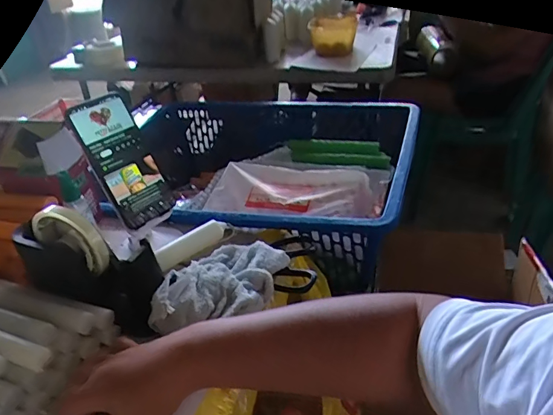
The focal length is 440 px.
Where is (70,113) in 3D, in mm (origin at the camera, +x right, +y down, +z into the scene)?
(-243, -111, 520)

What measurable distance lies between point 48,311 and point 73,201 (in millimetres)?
157

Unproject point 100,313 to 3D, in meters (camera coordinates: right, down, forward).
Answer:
(-0.187, 0.113, 0.468)

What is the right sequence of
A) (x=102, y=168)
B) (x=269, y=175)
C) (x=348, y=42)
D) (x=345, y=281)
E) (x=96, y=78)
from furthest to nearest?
1. (x=96, y=78)
2. (x=348, y=42)
3. (x=269, y=175)
4. (x=345, y=281)
5. (x=102, y=168)

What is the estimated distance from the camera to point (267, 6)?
4.561 feet

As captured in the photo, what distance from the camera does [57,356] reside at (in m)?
0.448

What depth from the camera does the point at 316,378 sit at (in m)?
0.362

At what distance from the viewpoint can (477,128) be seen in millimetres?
1686

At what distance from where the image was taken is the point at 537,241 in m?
1.287

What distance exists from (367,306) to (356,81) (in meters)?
1.261

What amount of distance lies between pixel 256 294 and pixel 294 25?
1.398m

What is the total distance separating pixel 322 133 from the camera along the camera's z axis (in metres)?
0.964

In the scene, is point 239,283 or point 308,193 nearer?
point 239,283

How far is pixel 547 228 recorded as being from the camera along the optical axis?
1.230m

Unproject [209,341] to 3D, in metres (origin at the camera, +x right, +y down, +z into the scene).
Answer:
(-0.054, 0.108, 0.355)

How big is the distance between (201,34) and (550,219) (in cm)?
120.7

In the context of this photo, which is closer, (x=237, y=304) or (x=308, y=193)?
(x=237, y=304)

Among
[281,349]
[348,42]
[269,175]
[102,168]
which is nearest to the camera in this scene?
[281,349]

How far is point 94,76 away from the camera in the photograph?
163.3 centimetres

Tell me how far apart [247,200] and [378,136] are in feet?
1.069

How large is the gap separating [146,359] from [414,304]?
0.226m

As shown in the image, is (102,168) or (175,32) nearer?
(102,168)

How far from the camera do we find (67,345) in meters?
0.450
